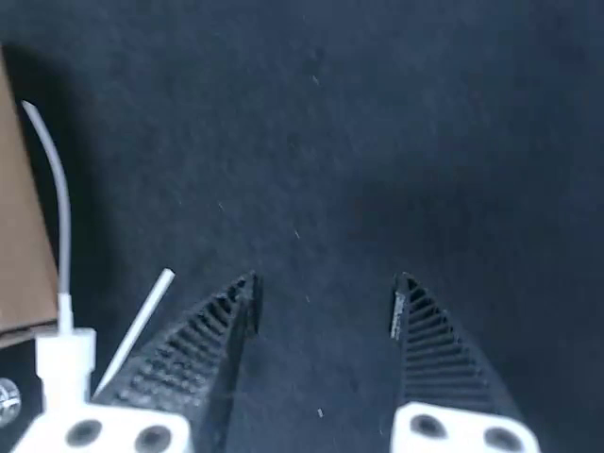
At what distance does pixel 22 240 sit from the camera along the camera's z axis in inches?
7.33

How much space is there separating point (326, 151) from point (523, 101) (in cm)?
9.3

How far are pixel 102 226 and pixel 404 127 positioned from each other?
15.0cm

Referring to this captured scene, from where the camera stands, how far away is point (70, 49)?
0.214 meters

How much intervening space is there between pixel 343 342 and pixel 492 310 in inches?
2.68

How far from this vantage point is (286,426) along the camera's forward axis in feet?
0.633

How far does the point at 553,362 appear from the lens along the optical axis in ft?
0.622

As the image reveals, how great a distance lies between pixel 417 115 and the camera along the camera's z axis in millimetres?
201

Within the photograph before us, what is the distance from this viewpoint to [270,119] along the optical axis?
20.5cm

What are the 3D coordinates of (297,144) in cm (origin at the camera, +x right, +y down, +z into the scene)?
(0.1, -3.6, 20.3)

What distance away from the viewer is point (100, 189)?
0.205 meters

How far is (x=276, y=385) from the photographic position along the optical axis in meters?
0.194

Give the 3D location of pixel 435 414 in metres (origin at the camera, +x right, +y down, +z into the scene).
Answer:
(0.025, 0.034, 0.076)

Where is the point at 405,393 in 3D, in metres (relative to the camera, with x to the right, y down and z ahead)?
(0.022, 0.034, 0.085)

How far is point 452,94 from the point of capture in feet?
0.659

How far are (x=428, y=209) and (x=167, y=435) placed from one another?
0.154m

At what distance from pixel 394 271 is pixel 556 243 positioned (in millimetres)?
73

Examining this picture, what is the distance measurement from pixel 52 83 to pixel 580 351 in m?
0.277
